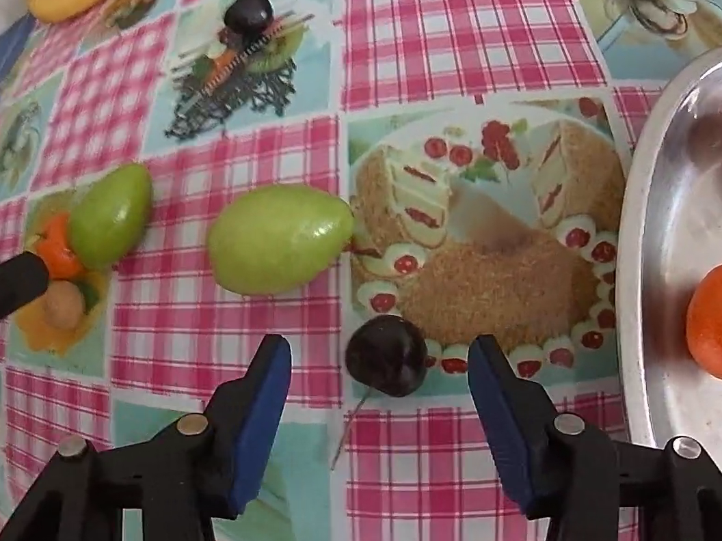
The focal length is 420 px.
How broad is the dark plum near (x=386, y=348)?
0.027 m
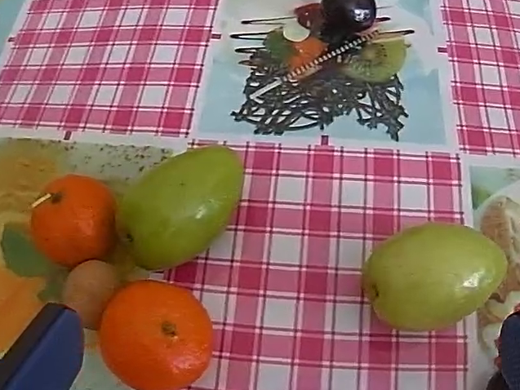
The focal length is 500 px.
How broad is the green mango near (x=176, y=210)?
0.036 m
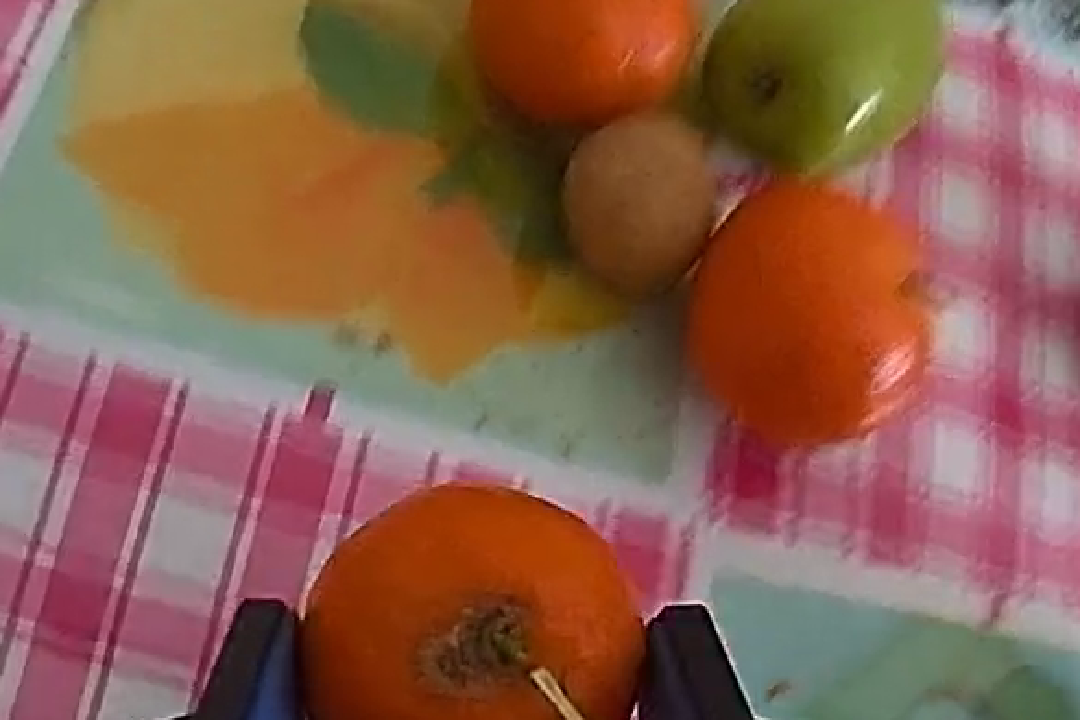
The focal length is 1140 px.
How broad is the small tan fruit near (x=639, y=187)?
0.024 m
